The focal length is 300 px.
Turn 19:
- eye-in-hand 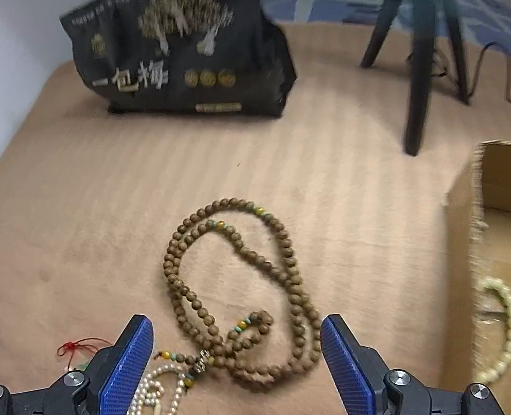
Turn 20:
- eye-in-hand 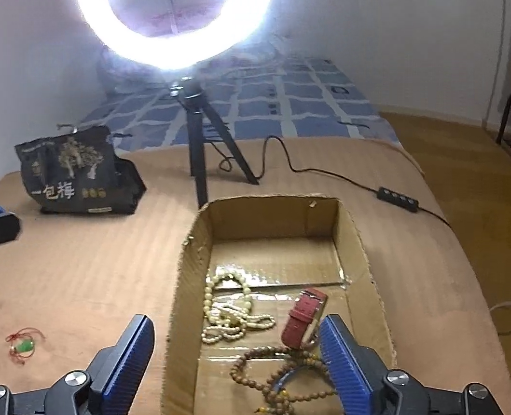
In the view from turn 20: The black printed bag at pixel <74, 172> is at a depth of 41.8 cm.
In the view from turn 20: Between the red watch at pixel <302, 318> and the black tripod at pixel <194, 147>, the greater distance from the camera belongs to the black tripod.
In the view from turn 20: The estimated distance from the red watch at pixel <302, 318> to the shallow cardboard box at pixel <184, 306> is 10.8 cm.
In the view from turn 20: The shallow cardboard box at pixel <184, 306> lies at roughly 25.6 cm from the camera.
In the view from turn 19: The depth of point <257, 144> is 25.2 cm.
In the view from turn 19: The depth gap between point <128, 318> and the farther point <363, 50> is 12.0 cm.
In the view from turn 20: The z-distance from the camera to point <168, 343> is 20.9 cm.
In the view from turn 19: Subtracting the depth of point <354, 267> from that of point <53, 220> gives 8.0 cm.
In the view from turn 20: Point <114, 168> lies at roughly 40.0 cm from the camera.
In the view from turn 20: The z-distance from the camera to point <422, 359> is 23.8 cm.
